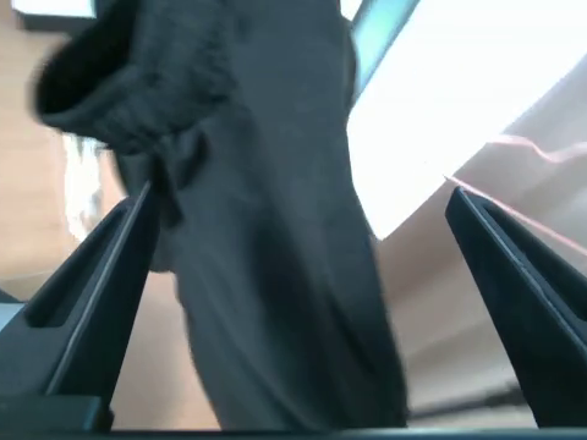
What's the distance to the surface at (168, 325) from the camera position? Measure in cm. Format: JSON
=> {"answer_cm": 115.0}
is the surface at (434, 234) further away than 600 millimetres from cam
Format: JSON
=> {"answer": true}
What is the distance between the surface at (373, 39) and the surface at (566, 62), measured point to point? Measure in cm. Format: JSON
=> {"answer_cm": 55.0}
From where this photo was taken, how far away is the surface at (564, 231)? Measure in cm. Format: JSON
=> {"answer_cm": 66.5}
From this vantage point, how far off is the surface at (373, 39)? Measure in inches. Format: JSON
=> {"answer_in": 42.5}
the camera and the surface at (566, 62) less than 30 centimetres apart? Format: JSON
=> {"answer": false}
